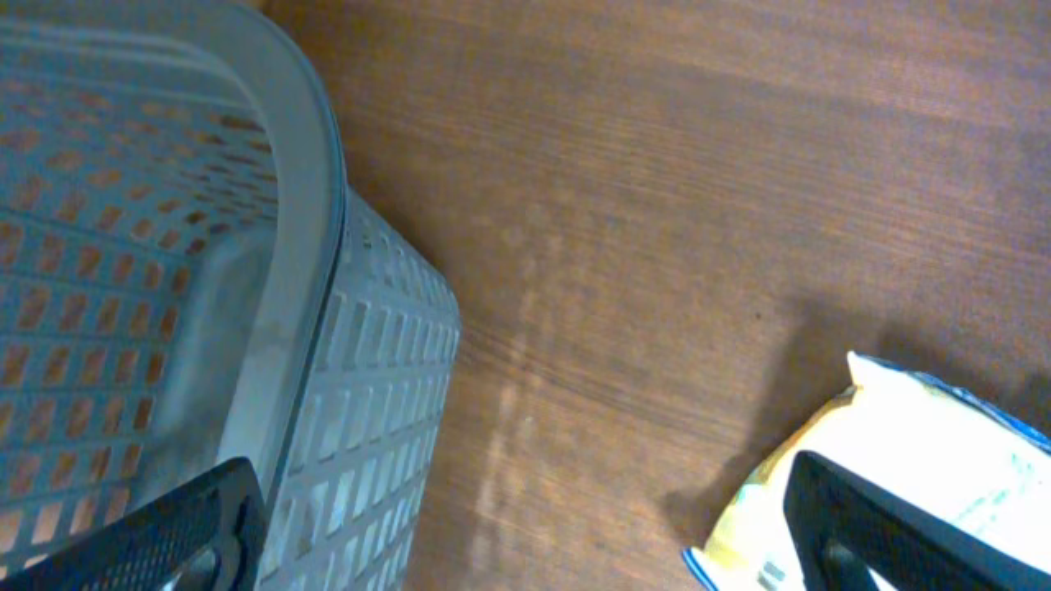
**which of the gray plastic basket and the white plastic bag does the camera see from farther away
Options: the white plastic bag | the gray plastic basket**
the gray plastic basket

